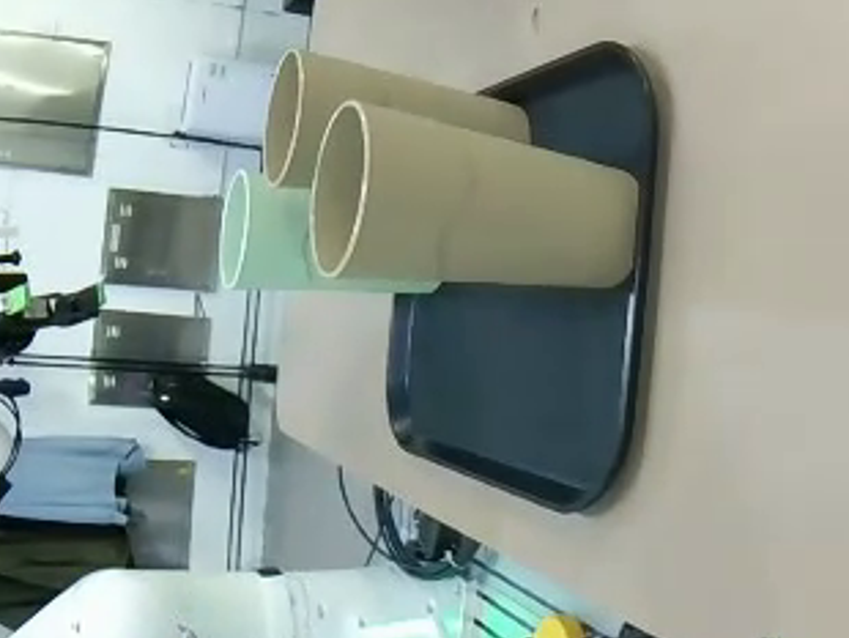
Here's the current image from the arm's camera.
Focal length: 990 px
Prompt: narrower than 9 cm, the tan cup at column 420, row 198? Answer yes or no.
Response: yes

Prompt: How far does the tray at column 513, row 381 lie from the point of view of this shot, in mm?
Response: I'd estimate 633 mm.

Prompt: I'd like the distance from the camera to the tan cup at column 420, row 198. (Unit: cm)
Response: 44.5 cm from the camera.

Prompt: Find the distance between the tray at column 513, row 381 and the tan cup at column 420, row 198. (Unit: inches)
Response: I get 8.3 in.

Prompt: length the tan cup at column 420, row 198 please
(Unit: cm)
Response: around 16.8 cm

